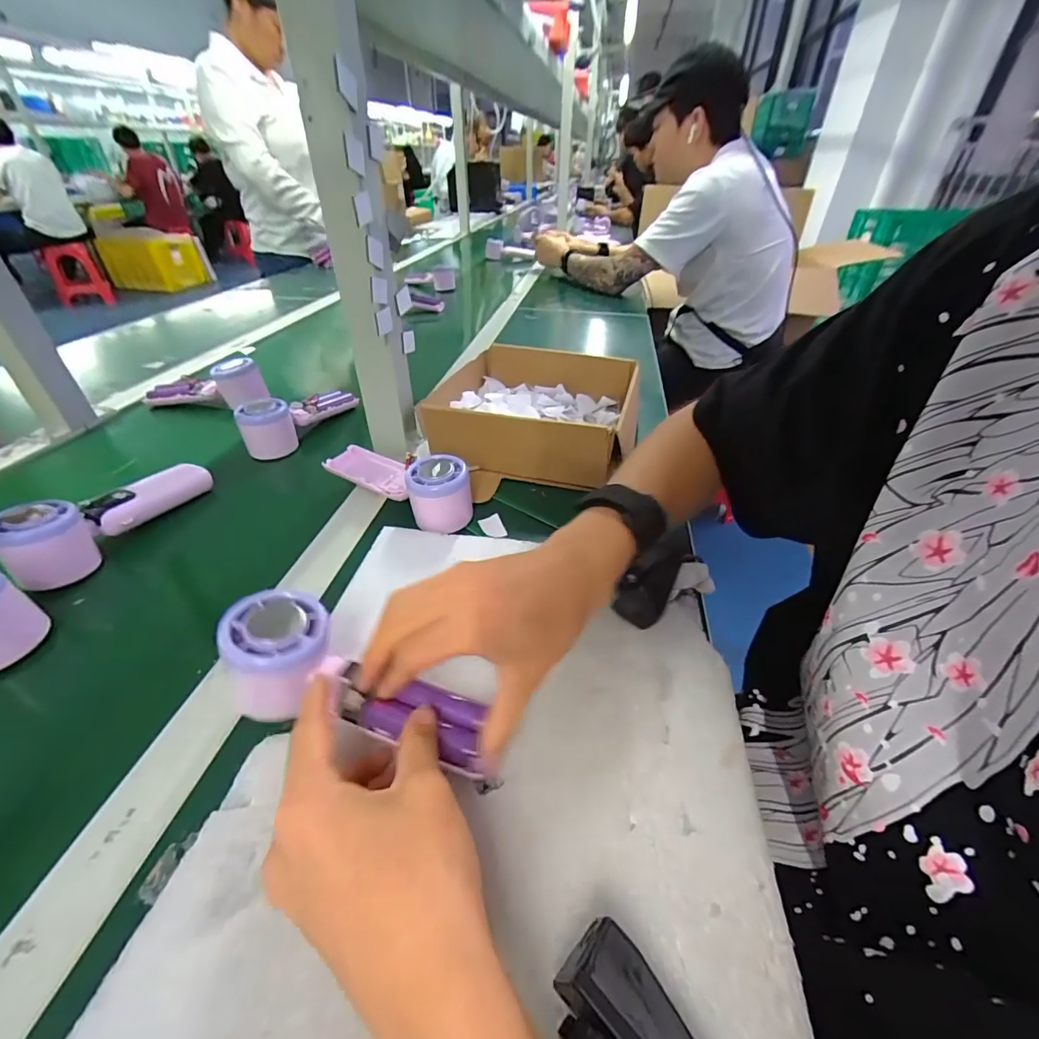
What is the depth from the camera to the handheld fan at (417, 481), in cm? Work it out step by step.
Edges: (324, 467), (470, 481)
Physical size parallel to the image plane ≈ 14.2 cm
Apparent size = √((470 − 324)² + (481 − 467)²) = 147 px
Focal length ≈ 460 px
Distance = focal length × physical size / apparent size = 460 × 14.2 / 147 = 44.4 cm
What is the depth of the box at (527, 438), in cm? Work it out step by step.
Edges: (417, 420), (637, 420)
Physical size parallel to the image plane ≈ 26.3 cm
Apparent size = 637 − 417 = 220 px
Distance = focal length × physical size / apparent size = 460 × 26.3 / 220 = 55.0 cm
